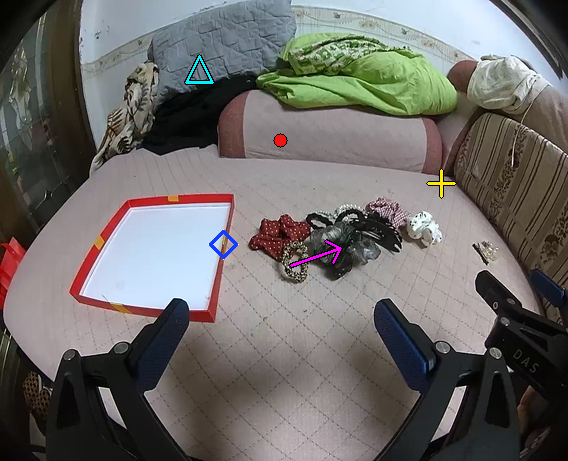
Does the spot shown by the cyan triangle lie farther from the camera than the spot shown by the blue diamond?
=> yes
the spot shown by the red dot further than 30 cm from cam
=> yes
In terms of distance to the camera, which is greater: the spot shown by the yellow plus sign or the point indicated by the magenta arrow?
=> the spot shown by the yellow plus sign
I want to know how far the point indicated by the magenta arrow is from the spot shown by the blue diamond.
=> approx. 17.0 cm
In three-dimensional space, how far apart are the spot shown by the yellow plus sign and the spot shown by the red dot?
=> approx. 56.3 cm
